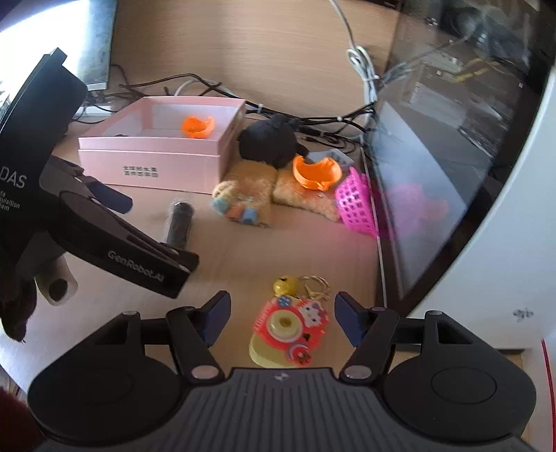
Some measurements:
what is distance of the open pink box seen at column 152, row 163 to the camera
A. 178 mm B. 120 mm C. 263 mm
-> C. 263 mm
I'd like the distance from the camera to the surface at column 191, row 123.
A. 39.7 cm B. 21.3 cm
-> A. 39.7 cm
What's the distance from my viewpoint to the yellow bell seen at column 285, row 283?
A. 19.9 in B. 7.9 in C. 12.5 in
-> B. 7.9 in
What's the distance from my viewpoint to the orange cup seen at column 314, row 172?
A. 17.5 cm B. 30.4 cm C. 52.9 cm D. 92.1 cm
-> B. 30.4 cm
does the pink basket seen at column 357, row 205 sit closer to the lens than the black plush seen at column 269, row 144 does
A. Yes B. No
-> A. Yes
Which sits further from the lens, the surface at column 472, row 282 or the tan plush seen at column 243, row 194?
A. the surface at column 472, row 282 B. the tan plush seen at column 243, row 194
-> B. the tan plush seen at column 243, row 194
